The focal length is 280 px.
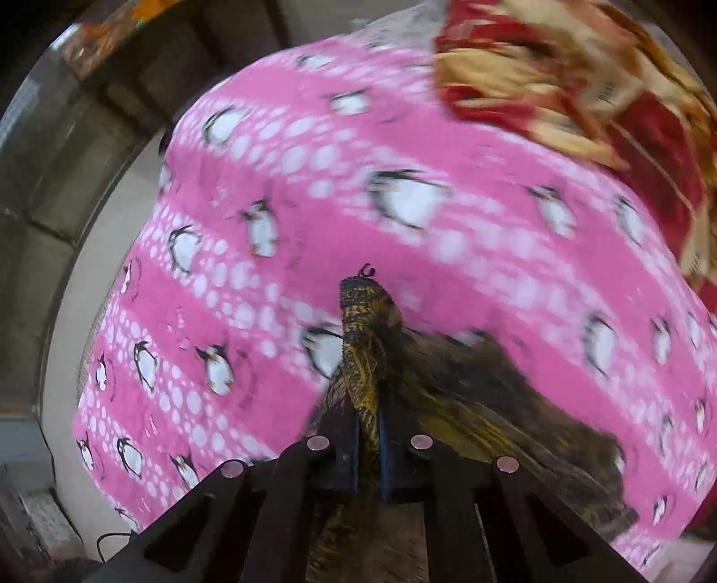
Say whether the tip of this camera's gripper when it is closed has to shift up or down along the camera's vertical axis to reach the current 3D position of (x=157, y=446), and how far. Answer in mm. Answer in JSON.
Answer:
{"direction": "down", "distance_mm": 115}

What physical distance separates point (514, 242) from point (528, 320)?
52mm

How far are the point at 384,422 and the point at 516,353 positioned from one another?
0.12 metres

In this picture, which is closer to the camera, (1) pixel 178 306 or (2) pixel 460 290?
(2) pixel 460 290

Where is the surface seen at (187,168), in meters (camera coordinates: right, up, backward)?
(-0.165, 0.142, -0.198)

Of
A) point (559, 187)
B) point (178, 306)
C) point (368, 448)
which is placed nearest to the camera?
point (368, 448)

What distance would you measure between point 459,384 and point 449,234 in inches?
3.71

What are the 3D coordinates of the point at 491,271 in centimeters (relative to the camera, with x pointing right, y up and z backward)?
(8.3, 2.9, -16.0)

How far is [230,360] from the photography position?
0.23m

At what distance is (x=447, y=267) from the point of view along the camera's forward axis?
0.535 ft

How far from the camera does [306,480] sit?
0.06 meters

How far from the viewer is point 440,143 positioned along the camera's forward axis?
176 mm

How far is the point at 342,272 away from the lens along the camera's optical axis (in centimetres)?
17.5

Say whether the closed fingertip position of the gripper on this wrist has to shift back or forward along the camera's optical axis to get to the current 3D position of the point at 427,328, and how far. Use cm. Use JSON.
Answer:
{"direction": "forward", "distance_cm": 3.9}

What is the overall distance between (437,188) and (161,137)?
6.369ft

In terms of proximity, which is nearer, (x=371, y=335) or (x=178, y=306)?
(x=371, y=335)

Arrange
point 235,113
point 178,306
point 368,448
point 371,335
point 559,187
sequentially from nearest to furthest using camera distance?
point 368,448 < point 371,335 < point 559,187 < point 235,113 < point 178,306

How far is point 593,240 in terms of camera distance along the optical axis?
0.514 ft

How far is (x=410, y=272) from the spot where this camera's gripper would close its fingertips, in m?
0.08

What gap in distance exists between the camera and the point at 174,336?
0.765ft

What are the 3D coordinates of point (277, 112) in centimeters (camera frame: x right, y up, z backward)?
(-7.2, 17.6, -18.2)

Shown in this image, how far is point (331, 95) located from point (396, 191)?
0.12 m

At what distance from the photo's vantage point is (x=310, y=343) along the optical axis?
206 millimetres

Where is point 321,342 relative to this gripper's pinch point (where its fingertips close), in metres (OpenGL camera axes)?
(-0.030, 0.017, -0.073)

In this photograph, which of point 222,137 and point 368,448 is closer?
point 368,448

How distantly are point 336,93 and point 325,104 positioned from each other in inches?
0.87

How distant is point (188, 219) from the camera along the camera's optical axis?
221 mm
